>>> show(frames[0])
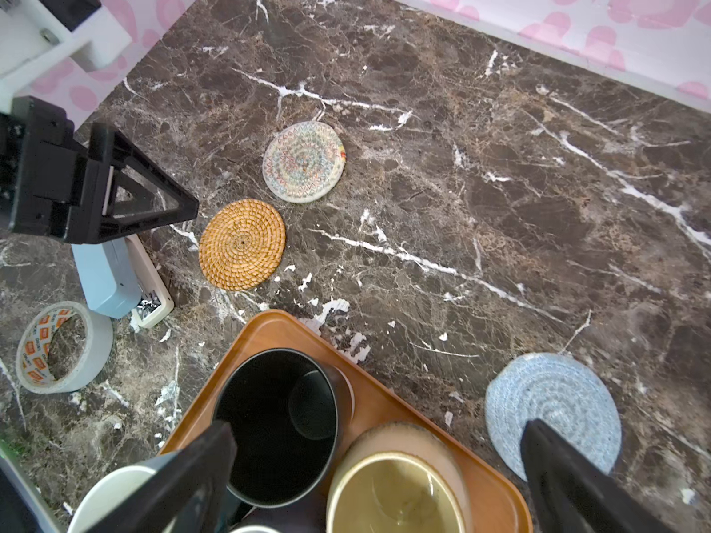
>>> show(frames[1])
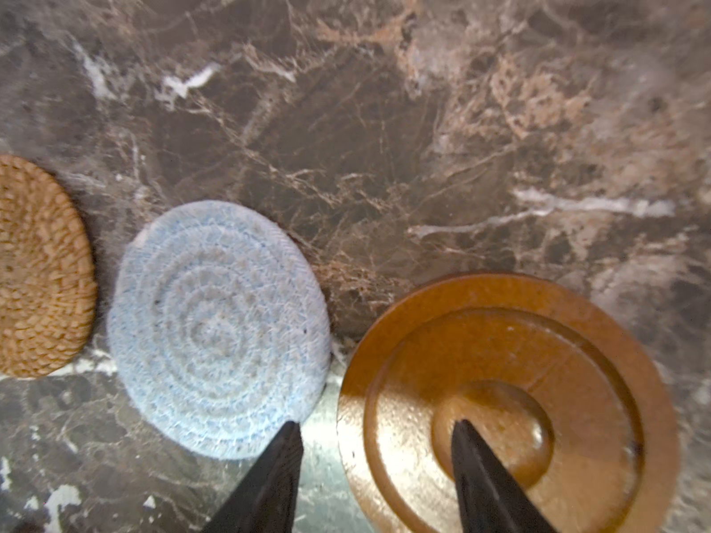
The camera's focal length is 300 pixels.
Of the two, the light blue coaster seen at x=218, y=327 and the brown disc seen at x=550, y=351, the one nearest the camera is the brown disc.
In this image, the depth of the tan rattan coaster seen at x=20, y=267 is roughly 16 cm.
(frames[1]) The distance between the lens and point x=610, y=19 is 9 cm.
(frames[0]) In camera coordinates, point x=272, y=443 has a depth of 25 cm.
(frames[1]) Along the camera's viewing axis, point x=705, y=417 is 9 cm out.
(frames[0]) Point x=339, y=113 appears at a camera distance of 39 cm.
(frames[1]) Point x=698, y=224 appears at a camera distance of 9 cm.
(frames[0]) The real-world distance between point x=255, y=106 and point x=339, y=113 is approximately 12 cm.
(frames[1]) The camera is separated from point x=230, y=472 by 15 cm.
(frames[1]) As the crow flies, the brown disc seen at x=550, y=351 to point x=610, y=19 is 10 cm.
